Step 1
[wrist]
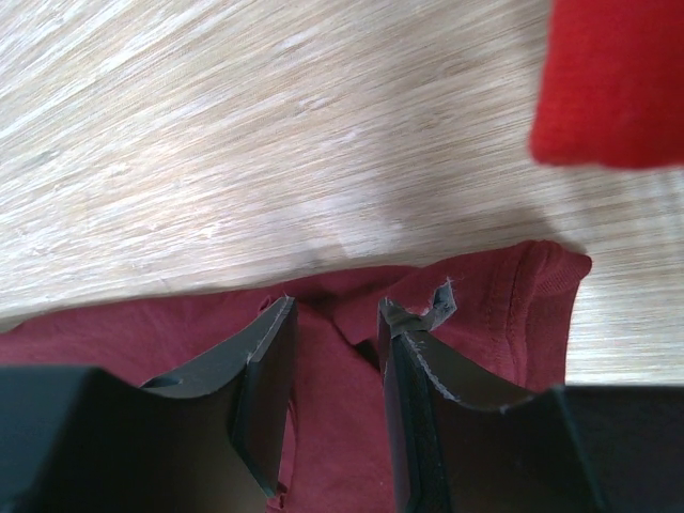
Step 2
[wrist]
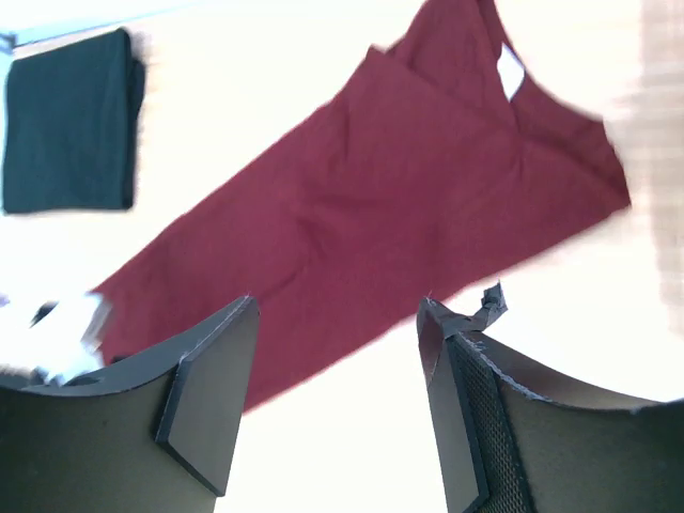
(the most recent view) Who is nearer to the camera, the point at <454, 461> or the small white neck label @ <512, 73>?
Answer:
the point at <454, 461>
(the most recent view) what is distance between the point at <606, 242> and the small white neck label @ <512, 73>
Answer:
160 millimeters
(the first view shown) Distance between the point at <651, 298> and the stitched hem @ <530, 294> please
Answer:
54 millimeters
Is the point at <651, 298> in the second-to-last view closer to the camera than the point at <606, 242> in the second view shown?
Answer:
yes
